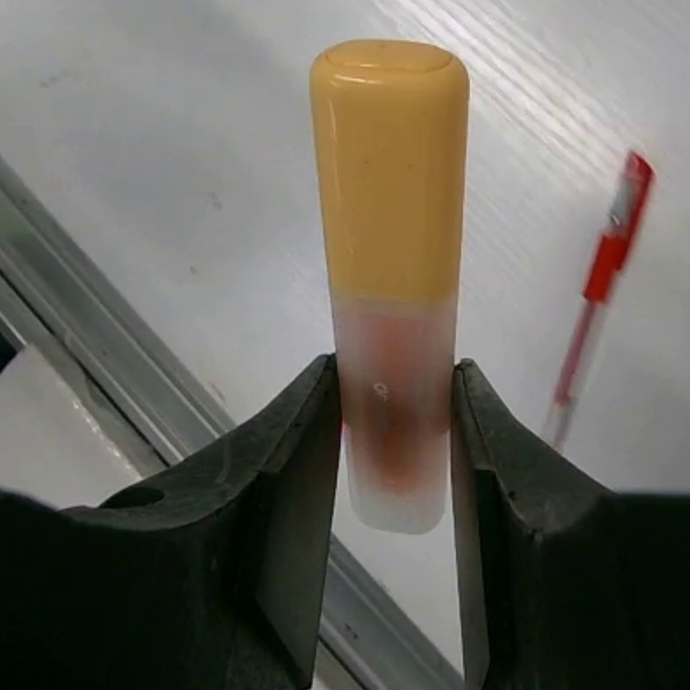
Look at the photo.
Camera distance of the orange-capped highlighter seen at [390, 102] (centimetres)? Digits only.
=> 9.6
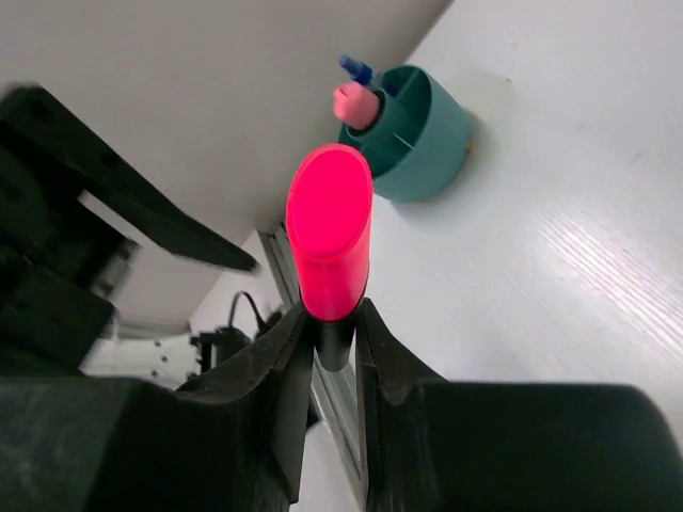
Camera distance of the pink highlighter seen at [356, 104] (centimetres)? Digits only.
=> 43.8
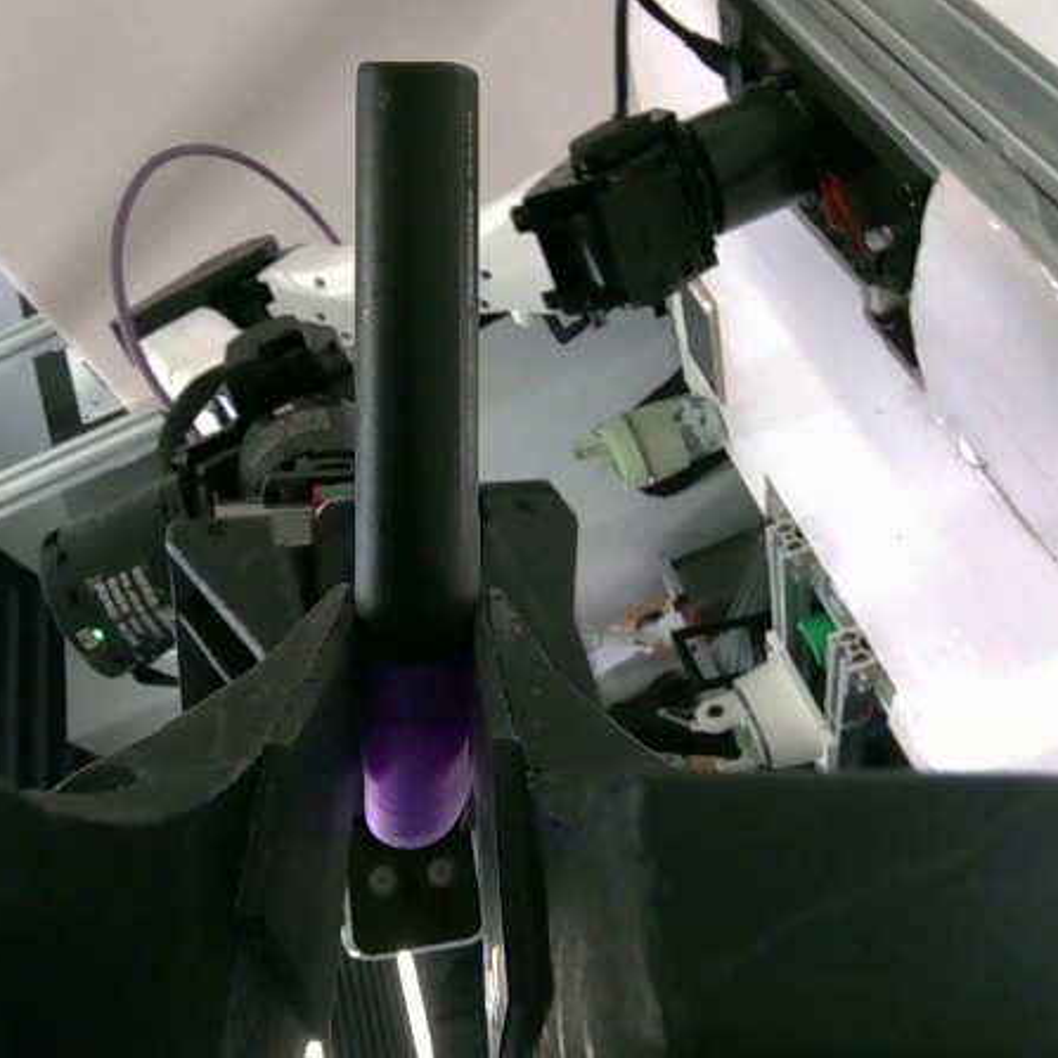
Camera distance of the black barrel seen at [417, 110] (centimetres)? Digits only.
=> 10.8
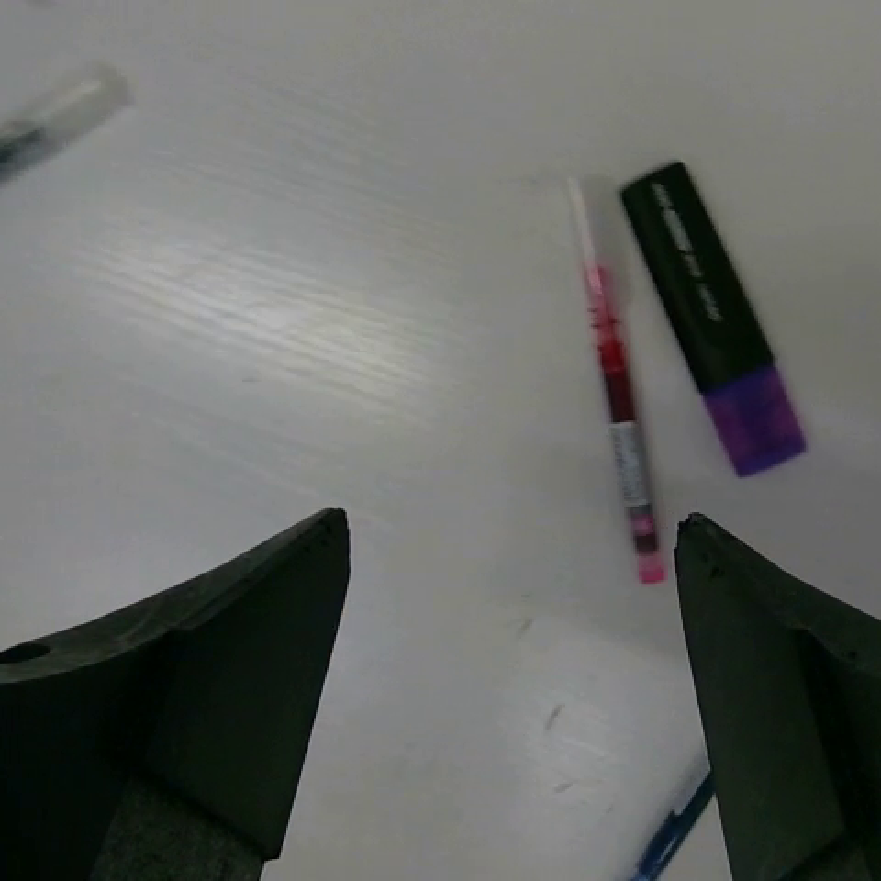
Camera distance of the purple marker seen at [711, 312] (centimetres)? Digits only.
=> 23.1
